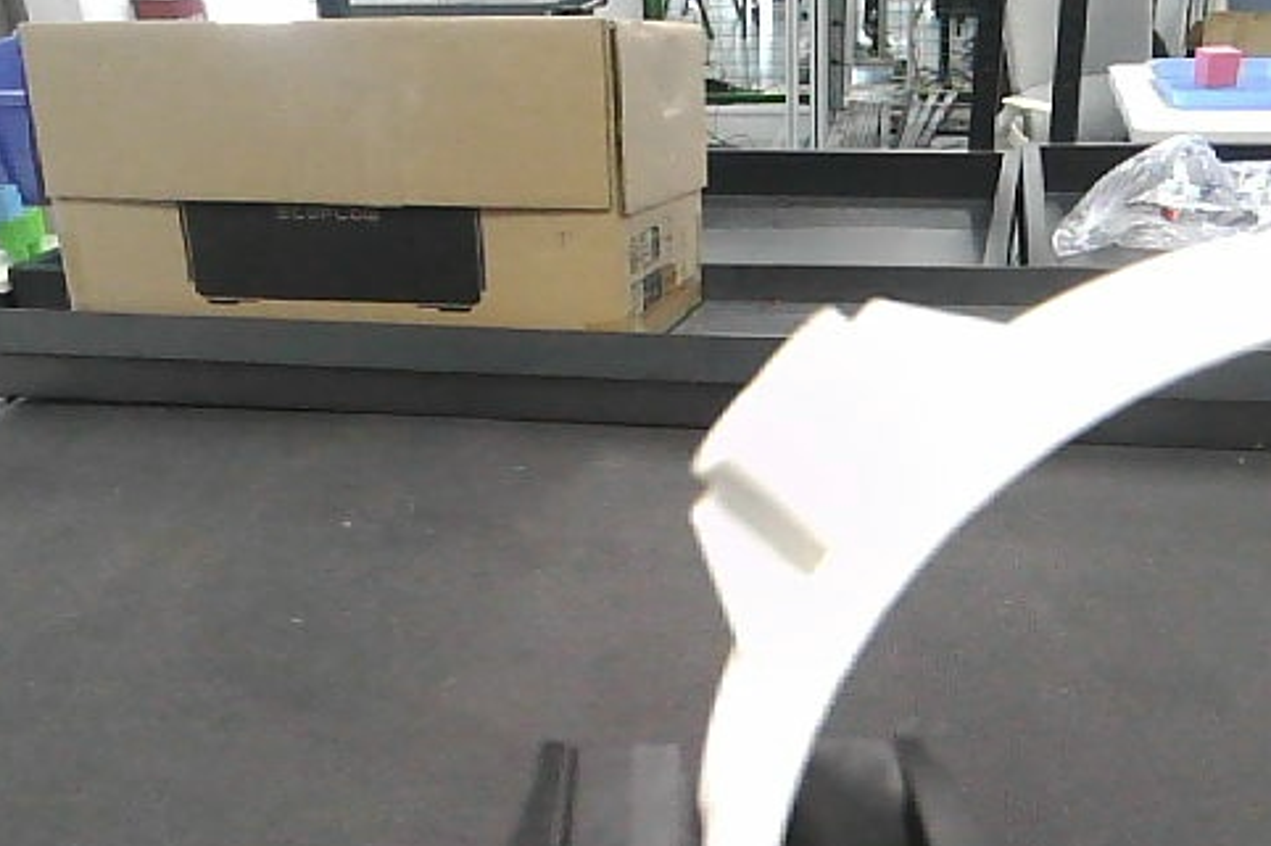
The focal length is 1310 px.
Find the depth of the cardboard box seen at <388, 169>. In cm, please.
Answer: Roughly 94.9 cm.
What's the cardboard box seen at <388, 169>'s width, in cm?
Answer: Something like 21.6 cm.
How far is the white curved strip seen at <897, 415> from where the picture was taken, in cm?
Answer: The camera is 10.2 cm from the white curved strip seen at <897, 415>.
